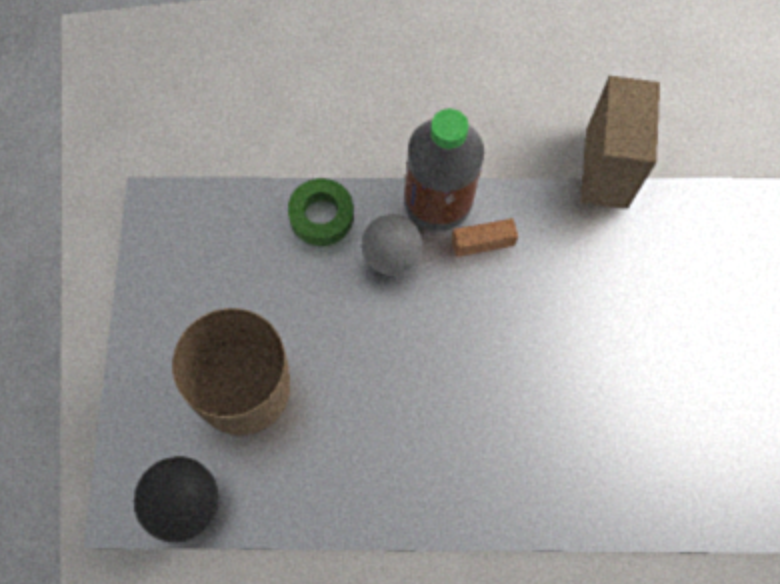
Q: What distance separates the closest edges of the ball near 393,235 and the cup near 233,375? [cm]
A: 11
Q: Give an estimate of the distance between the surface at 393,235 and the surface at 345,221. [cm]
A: 6
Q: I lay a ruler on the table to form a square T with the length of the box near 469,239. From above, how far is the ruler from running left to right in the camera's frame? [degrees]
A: 75
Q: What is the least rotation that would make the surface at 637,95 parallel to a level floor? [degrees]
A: 0
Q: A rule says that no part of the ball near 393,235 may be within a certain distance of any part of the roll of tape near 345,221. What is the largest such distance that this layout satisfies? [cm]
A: 2
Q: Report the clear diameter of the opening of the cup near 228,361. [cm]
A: 9
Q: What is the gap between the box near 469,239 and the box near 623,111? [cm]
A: 7
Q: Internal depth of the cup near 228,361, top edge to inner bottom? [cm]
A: 8
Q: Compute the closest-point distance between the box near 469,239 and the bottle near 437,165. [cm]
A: 1
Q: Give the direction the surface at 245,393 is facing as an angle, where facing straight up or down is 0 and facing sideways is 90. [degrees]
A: 0
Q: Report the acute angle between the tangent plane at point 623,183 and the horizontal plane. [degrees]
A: 90
